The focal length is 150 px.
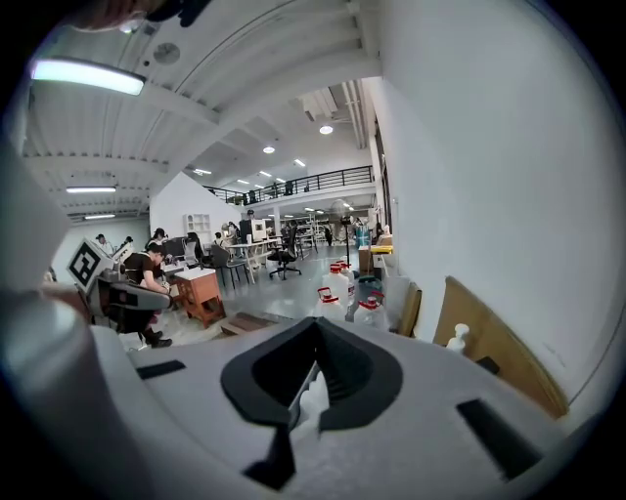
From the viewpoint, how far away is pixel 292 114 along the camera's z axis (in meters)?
4.222

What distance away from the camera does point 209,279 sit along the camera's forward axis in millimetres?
1846

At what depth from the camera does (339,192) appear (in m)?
6.502

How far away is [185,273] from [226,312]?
85.7cm

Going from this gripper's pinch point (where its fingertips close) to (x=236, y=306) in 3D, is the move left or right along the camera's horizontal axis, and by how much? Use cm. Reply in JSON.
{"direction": "left", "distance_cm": 113.1}

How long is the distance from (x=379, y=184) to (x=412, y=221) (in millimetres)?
4806

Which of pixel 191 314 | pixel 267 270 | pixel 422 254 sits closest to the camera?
pixel 422 254

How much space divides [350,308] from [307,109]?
5403 mm

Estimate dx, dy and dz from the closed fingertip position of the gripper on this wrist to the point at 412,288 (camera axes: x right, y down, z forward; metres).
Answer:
(0.755, 0.277, 0.868)

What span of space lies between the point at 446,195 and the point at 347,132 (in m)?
7.180

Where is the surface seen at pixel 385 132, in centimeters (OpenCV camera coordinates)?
(96.5, -151.8, 157.1)

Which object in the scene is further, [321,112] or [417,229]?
[321,112]

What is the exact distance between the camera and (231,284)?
2808 mm

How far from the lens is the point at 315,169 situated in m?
6.664

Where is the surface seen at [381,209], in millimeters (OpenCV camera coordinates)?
(2540, -1339, 5128)

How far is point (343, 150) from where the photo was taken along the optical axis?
6042mm

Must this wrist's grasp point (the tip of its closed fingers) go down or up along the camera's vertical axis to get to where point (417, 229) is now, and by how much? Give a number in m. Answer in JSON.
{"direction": "up", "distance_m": 0.169}

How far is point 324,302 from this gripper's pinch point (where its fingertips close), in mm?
1064

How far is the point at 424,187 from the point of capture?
75.3 cm

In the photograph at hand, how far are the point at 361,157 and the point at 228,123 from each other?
19.796 ft

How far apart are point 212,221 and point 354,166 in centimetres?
673.7

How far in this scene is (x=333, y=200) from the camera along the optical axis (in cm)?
689.9

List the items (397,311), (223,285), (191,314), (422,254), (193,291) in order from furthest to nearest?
(223,285) → (191,314) → (193,291) → (397,311) → (422,254)

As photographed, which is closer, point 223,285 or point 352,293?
point 352,293

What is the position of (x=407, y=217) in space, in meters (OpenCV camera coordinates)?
(0.886, -0.266, 1.247)

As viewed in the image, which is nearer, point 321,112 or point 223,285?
point 223,285

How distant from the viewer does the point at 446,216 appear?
20.63 inches
